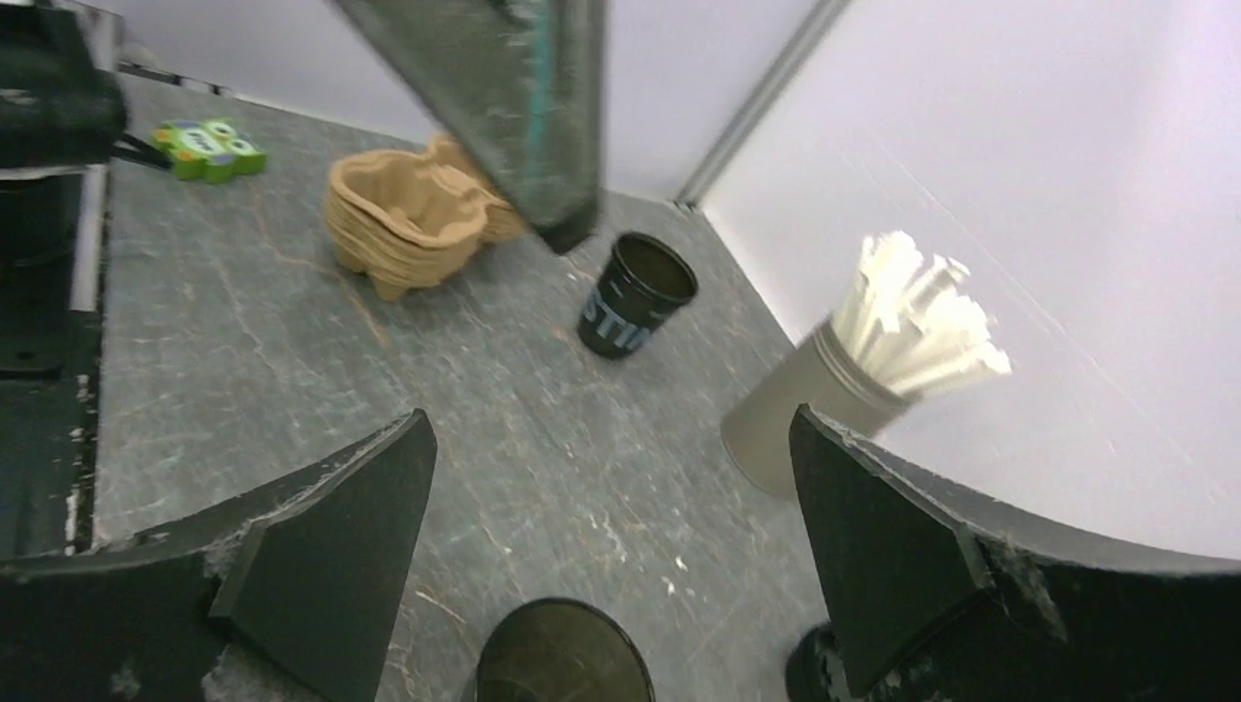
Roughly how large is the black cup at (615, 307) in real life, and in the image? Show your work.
Actual size ≈ 11.8 cm
Edges: (583, 340), (673, 250)
Apparent size = √((673 − 583)² + (340 − 250)²) = 127 px
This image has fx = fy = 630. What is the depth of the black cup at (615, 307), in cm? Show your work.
Distance from the camera = focal length × actual size / apparent size = 630 × 11.8 / 127 = 58.5 cm
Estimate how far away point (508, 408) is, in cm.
49.7
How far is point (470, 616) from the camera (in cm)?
37.2
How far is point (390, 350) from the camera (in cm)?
47.4
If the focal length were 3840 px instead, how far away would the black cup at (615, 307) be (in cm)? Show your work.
Distance from the camera = focal length × actual size / apparent size = 3840 × 11.8 / 127 = 356.8 cm
